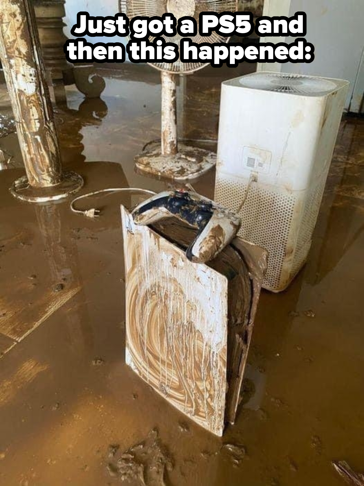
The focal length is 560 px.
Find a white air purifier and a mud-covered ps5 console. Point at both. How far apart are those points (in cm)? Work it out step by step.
White air purifier: pixel (276, 162), depth ≈ 116.2 cm
Mud-covered ps5 console: pixel (189, 303), depth ≈ 96.7 cm
Offset across the image ≈ 32.8 cm
Depth offset = 116.2 - 96.7 = 19.5 cm
Total distance = sqrt(offset across the image^2 + depth offset^2) = sqrt(32.8^2 + 19.5^2) = 38.2 cm
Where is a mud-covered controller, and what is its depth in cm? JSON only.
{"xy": [194, 216], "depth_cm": 91.1}
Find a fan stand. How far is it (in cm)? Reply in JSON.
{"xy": [169, 145], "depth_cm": 191.6}
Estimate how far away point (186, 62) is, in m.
1.702
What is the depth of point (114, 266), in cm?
139.4
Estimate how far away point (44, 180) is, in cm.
172.0
